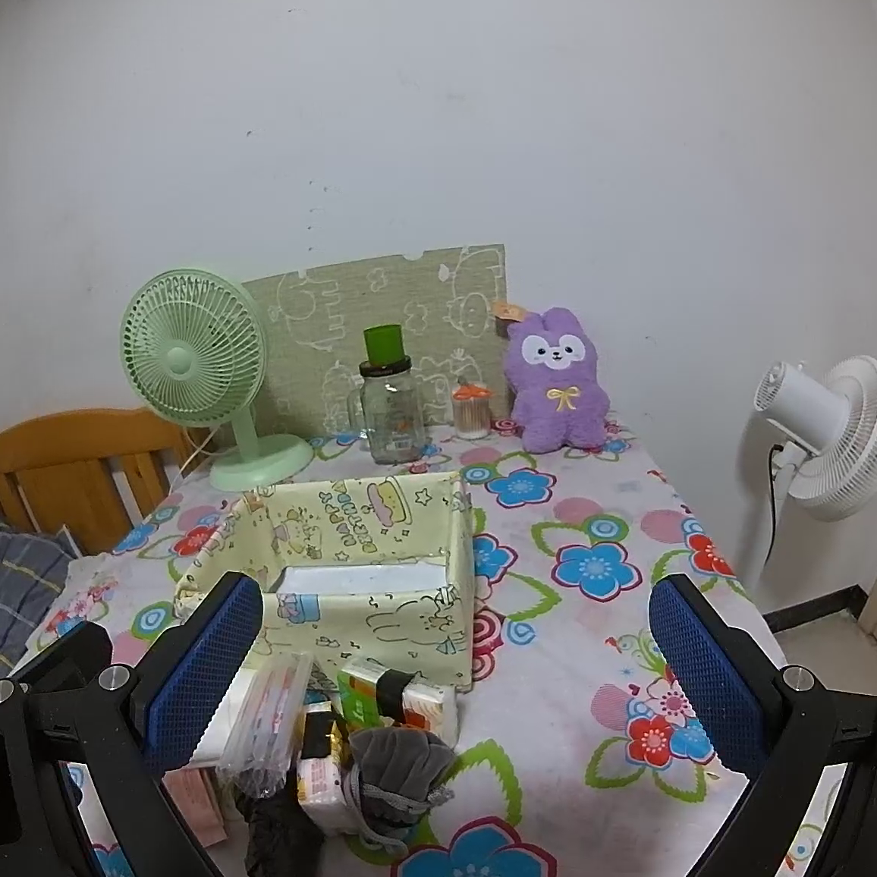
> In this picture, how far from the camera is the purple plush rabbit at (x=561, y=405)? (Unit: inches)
Maybe 24.0 inches.
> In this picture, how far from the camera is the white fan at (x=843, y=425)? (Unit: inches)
Maybe 21.4 inches.
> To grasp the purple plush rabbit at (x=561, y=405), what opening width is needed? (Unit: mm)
Maybe 118 millimetres.
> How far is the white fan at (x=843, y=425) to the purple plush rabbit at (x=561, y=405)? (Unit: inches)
The distance is about 18.6 inches.
